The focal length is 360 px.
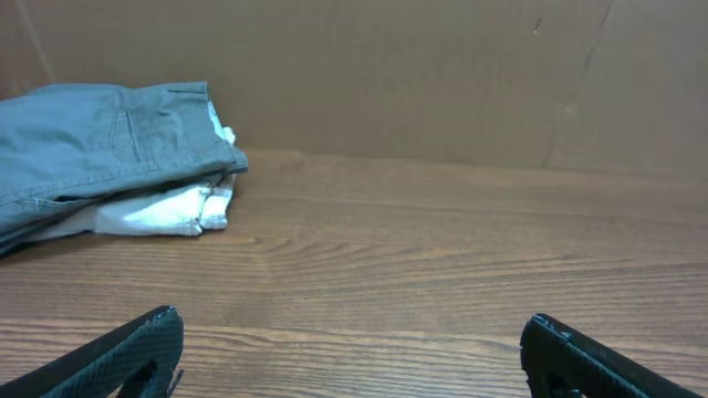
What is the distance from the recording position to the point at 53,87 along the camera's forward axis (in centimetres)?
47.1

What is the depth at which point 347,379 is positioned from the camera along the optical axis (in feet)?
0.86

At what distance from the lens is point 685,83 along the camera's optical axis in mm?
567

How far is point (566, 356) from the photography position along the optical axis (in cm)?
7.7

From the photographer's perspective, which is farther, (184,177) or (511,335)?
(184,177)

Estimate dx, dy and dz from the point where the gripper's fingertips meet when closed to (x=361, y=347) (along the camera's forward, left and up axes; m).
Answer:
(0.193, -0.006, -0.085)

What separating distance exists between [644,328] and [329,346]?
293mm

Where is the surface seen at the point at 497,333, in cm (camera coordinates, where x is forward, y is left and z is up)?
(31.2, -12.4, -11.6)

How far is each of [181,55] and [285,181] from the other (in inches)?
9.60

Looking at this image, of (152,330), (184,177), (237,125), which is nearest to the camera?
(152,330)

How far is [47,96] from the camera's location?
17.76 inches

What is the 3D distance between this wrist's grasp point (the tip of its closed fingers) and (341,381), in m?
0.19

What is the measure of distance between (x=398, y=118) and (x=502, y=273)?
30.7 centimetres

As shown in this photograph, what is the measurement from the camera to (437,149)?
0.62 meters

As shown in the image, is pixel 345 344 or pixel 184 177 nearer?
pixel 345 344

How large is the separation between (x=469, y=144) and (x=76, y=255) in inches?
22.06

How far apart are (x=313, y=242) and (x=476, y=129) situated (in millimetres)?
359

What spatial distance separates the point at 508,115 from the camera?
1.930 ft

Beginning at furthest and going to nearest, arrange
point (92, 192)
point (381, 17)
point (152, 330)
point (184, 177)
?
point (381, 17) → point (184, 177) → point (92, 192) → point (152, 330)

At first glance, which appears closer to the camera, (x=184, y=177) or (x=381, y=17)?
(x=184, y=177)

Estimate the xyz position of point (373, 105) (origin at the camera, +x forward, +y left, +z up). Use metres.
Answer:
(0.575, -0.029, 0.151)

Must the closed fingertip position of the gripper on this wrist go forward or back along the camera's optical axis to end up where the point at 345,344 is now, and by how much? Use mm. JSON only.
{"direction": "forward", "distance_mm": 195}

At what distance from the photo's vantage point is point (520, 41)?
52.7cm

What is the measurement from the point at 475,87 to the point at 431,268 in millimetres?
327

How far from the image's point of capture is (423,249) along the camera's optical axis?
40.8 cm

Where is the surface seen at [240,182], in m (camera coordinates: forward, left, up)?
(0.507, 0.162, 0.024)

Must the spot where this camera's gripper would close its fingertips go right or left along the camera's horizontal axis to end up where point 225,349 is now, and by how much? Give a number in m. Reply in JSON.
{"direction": "left", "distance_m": 0.100}
